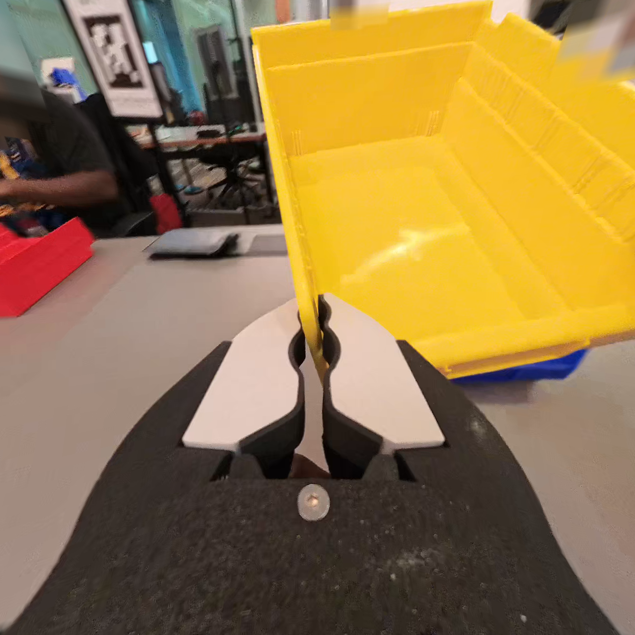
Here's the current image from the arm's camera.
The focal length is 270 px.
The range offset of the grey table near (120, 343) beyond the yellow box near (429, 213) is 8 inches.
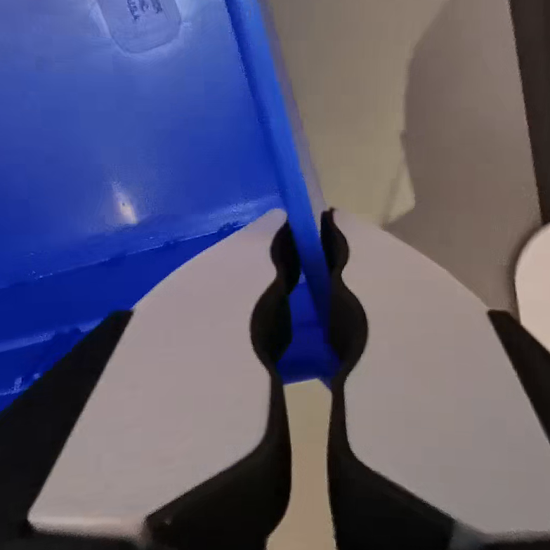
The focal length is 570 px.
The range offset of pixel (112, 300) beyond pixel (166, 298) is 4 inches.
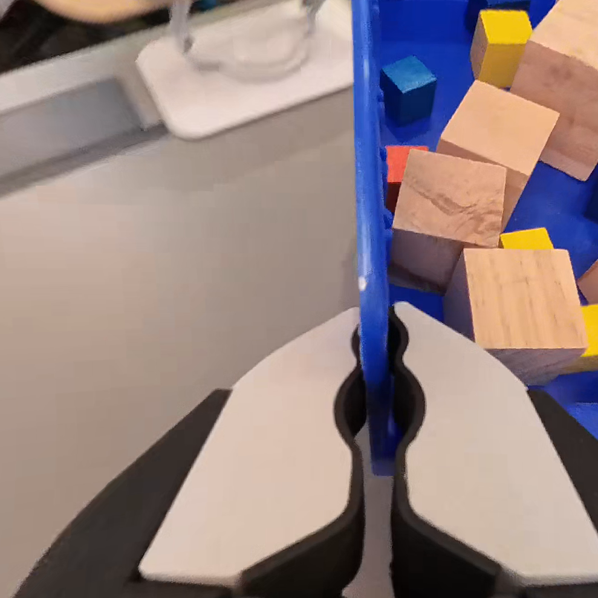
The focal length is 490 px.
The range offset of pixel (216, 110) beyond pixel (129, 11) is 5 inches.
